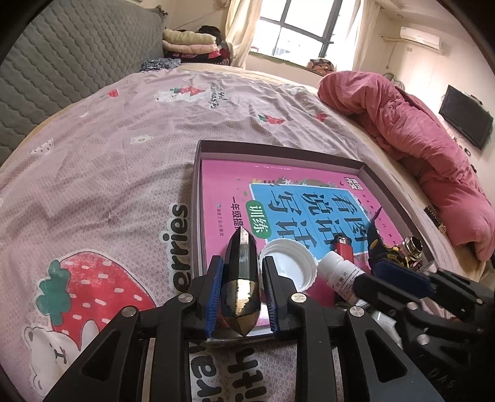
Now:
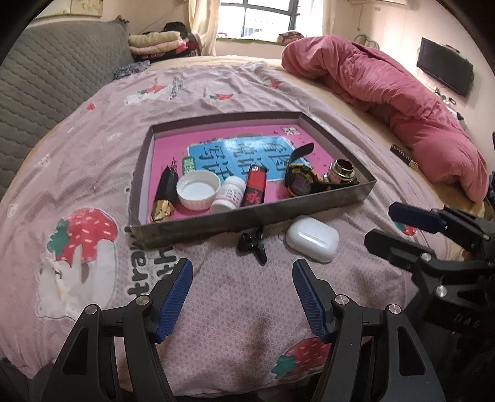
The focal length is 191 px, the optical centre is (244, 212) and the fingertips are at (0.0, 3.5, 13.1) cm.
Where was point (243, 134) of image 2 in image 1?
[311, 180]
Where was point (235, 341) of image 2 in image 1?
out of view
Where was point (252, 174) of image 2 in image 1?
[341, 248]
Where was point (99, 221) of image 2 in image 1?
[123, 290]
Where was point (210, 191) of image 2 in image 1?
[298, 272]
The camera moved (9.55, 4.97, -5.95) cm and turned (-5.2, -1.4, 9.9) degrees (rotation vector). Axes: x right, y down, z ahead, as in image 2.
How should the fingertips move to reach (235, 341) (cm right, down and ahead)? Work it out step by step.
In image 1: out of view, so can't triangulate
Depth by eye ≈ 13.1 cm
Right of the camera ≈ -0.7 cm
Down from the camera ≈ 10.6 cm
From the fingertips = (right, down, depth) - fingertips = (-0.7, 10.6, 13.1) - (0.0, 3.5, 13.1) = (-0.7, 7.1, 0.0) cm
Between the fingers? no
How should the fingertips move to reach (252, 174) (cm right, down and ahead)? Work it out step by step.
In image 1: (341, 248)
Lens distortion: too large to triangulate
Depth by eye ≈ 22.9 cm
Right of the camera = (x - centre x) · depth / focal length = (252 - 244) · 22.9 / 191 = 1.0 cm
Down from the camera = (y - centre y) · depth / focal length = (174 - 212) · 22.9 / 191 = -4.6 cm
From the fingertips = (right, down, depth) - fingertips = (1.0, -4.6, 22.9) - (0.0, 3.5, 13.1) = (1.0, -8.1, 9.8) cm
Between the fingers? no
